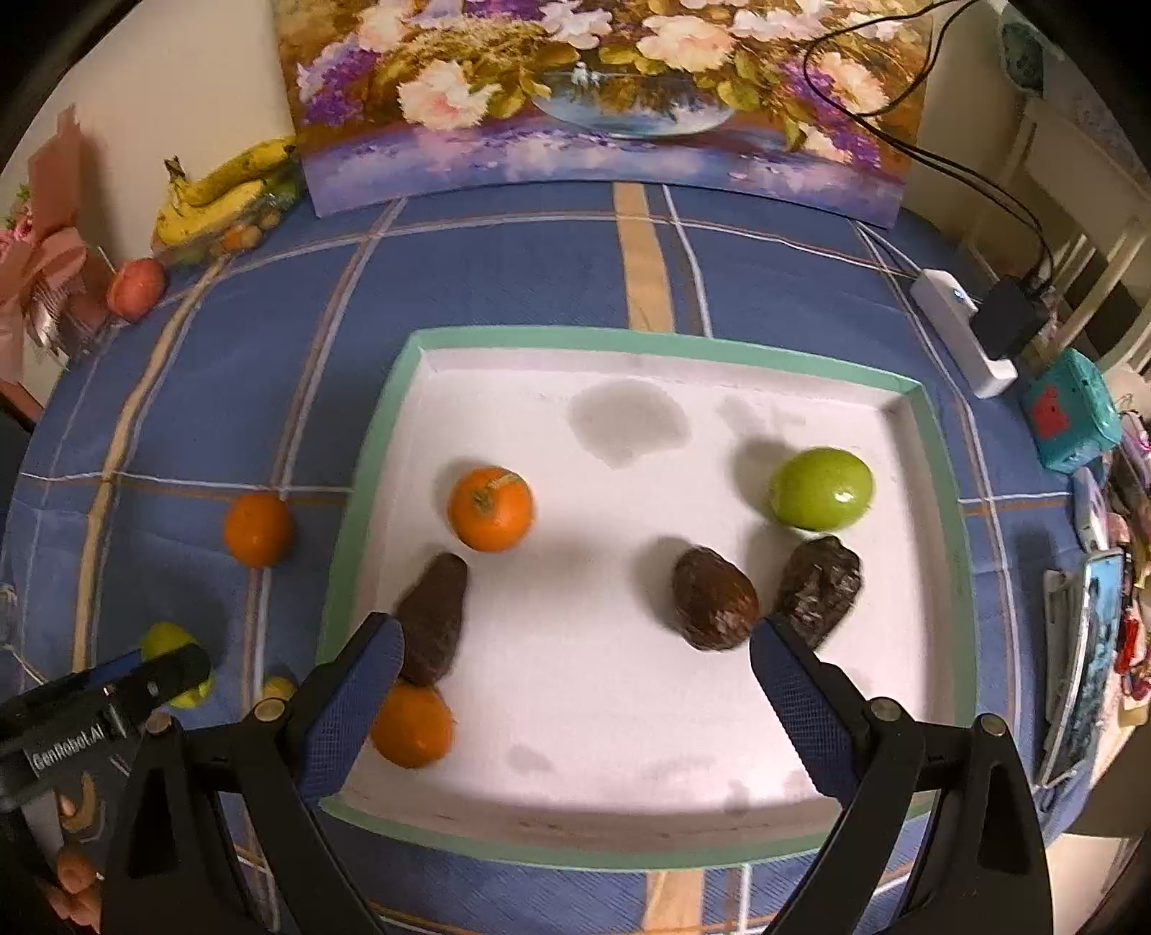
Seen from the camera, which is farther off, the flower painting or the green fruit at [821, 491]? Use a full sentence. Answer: As for the flower painting and the green fruit at [821, 491], the farther away is the flower painting.
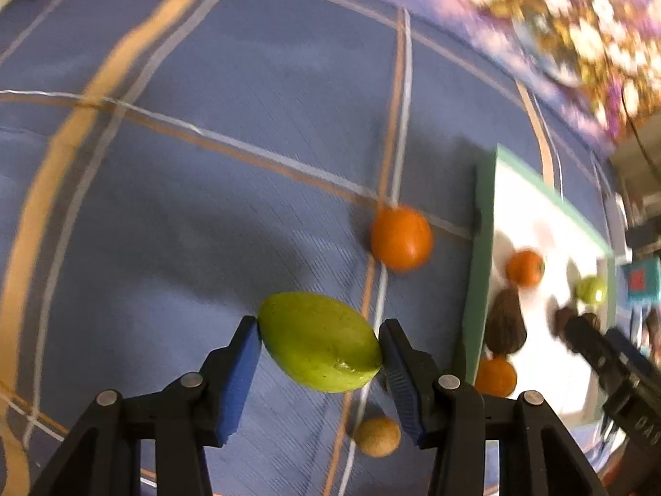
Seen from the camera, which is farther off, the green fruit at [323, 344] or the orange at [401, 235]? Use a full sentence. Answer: As for the green fruit at [323, 344] and the orange at [401, 235], the farther away is the orange.
